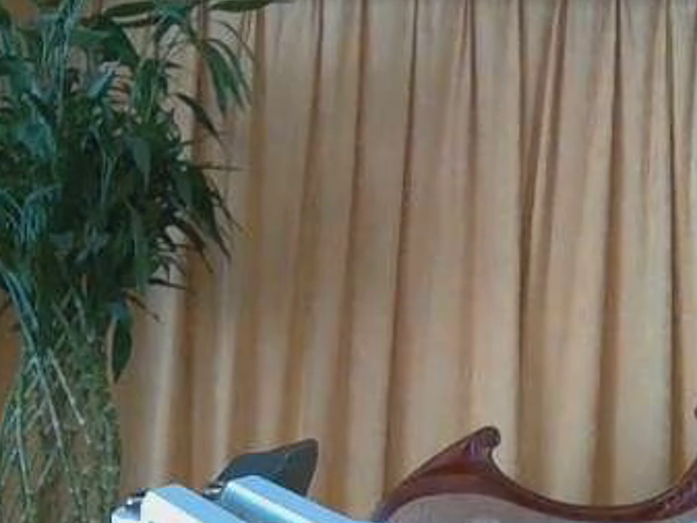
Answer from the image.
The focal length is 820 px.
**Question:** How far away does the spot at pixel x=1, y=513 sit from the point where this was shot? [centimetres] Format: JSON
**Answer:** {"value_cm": 197.5}

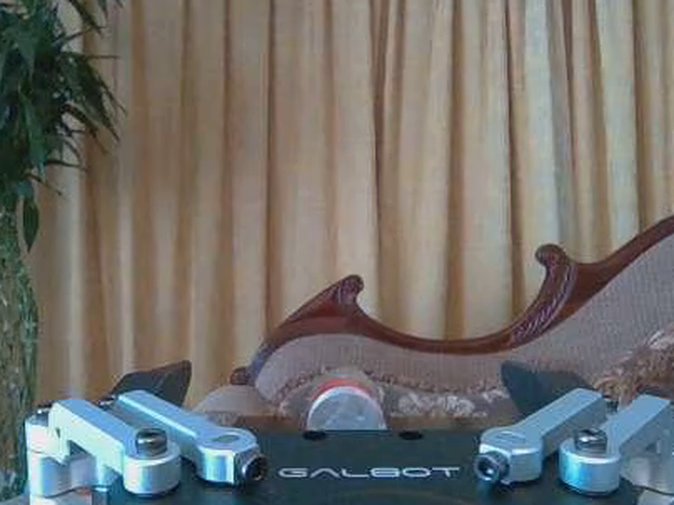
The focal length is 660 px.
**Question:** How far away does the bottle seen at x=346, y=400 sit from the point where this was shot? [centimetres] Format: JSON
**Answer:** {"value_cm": 54.3}

